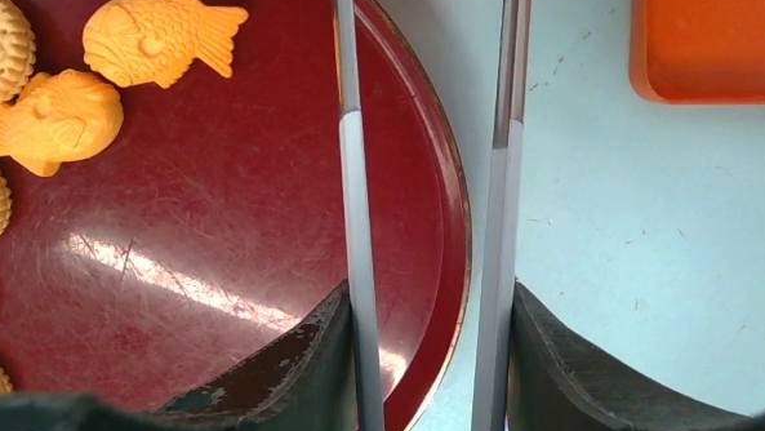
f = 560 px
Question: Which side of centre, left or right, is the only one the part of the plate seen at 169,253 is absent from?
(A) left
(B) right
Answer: (B)

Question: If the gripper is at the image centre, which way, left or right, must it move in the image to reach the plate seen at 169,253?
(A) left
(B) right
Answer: (A)

